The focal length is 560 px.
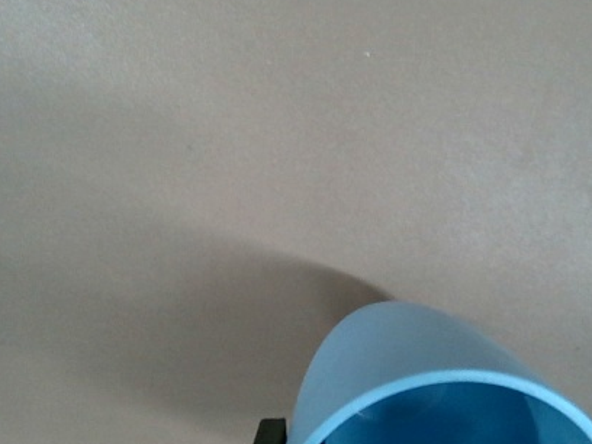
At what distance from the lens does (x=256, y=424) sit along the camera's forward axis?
0.750 ft

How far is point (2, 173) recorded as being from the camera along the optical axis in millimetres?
217

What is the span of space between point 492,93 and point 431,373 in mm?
139

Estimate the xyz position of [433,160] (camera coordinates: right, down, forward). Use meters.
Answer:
(0.054, -0.024, 0.219)

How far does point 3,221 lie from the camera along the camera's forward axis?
8.63 inches

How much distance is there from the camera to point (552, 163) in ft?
0.72

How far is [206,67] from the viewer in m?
0.21

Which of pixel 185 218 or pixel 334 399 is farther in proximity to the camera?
pixel 185 218

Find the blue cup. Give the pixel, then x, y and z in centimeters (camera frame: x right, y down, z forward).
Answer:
(465, 440), at (5.9, 7.6, 18.8)

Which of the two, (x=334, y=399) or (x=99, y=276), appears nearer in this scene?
(x=334, y=399)

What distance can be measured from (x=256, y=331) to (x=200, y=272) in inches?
1.27

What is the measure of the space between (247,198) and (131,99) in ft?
0.18

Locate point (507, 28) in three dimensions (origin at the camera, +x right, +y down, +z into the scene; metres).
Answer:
(0.080, -0.073, 0.215)

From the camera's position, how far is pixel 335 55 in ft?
0.70

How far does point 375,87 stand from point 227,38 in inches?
2.28

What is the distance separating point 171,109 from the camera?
216mm

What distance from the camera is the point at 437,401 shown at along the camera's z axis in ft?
0.70
